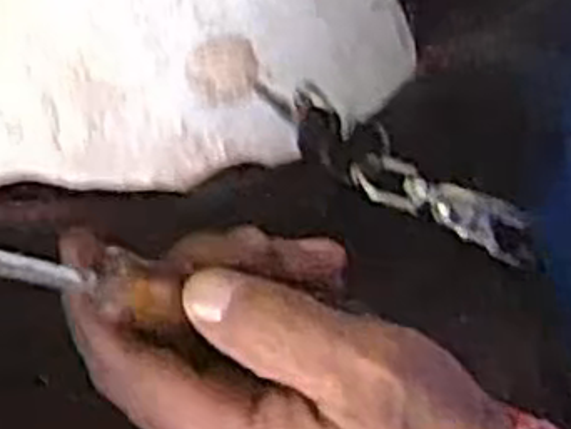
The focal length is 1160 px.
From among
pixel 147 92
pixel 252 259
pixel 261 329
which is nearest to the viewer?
pixel 261 329

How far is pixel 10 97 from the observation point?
99.1 cm

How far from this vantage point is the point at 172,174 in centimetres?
95.6

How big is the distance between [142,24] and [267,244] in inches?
24.40

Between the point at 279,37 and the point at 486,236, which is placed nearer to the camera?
the point at 486,236

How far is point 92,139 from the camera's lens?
3.127ft

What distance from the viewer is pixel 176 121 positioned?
3.158 feet

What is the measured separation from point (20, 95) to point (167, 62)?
0.14m

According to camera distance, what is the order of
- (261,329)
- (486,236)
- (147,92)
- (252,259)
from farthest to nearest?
(147,92)
(486,236)
(252,259)
(261,329)

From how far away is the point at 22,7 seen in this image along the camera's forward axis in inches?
39.74

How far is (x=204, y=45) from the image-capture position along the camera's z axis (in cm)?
97.0

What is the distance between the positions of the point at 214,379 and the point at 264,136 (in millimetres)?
627

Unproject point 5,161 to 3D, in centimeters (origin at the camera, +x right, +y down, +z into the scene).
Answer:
(-23.8, -4.5, 97.9)

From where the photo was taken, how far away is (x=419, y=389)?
0.34 metres

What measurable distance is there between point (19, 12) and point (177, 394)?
28.96 inches

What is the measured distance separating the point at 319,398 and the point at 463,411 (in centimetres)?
4.5

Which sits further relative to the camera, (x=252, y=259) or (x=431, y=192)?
(x=431, y=192)

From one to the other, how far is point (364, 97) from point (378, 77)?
21mm

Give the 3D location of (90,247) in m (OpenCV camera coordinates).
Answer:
(-0.059, 0.010, 0.351)

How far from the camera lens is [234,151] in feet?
3.15

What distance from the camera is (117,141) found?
0.95 meters

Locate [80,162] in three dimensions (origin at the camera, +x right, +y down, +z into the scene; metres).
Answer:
(-0.168, -0.043, 0.948)
